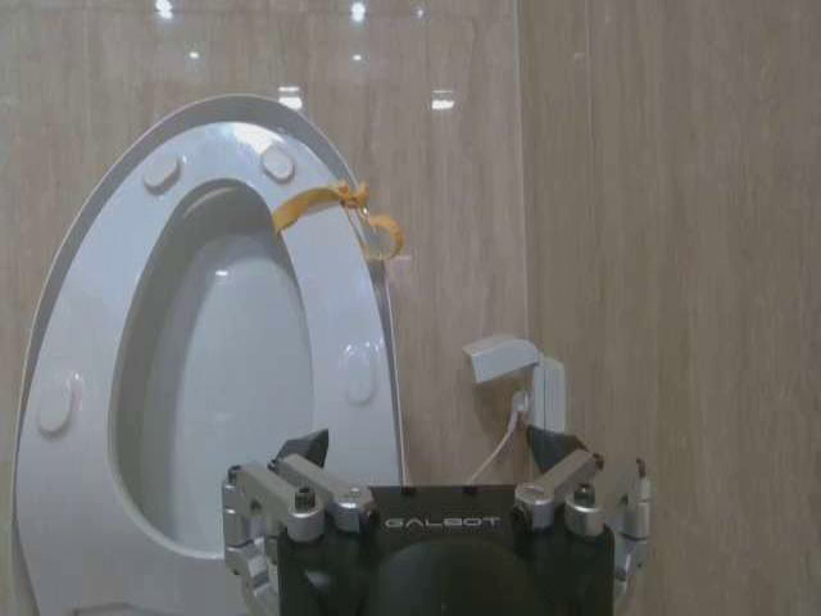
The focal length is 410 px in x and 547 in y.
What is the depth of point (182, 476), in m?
0.45
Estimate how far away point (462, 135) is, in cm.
78.3
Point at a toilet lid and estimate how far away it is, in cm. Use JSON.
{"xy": [200, 339], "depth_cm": 48.7}
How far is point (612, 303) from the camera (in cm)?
50.9
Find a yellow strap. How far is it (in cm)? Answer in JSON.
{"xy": [286, 214], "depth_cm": 45.0}
